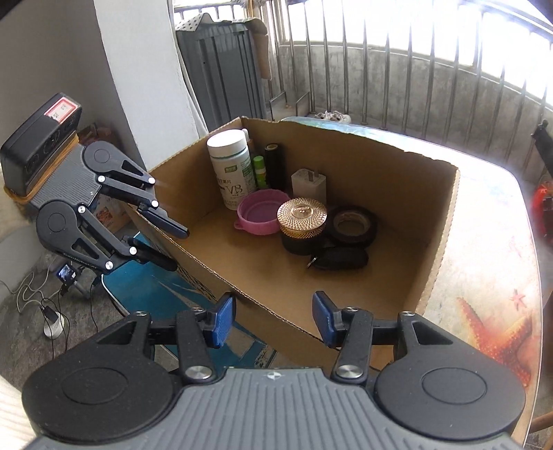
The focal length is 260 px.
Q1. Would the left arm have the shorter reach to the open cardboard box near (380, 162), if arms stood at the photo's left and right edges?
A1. no

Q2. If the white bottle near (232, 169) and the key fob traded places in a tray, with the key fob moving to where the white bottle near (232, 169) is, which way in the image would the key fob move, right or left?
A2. left

